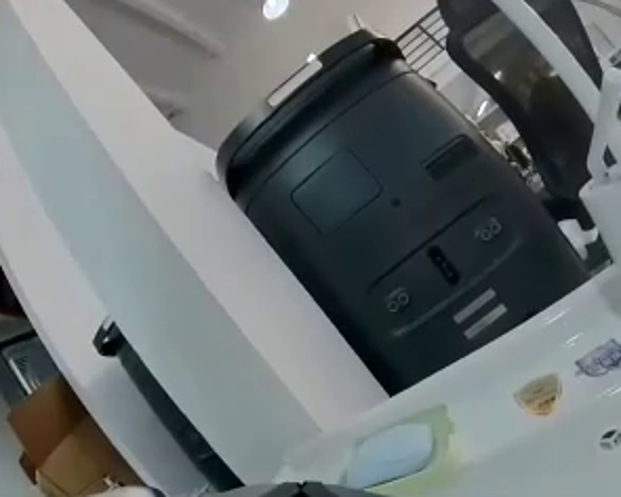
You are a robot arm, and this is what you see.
> Find which of the point at <428, 487> and the soap dish at pixel <401, 453> lies farther from the camera.
the soap dish at pixel <401, 453>
> Is it the case that the point at <285, 390> lies farther from the camera than the point at <245, 85>? Yes or no?
no
> In this picture, how far from the camera is the point at <215, 308>?
15.7 inches
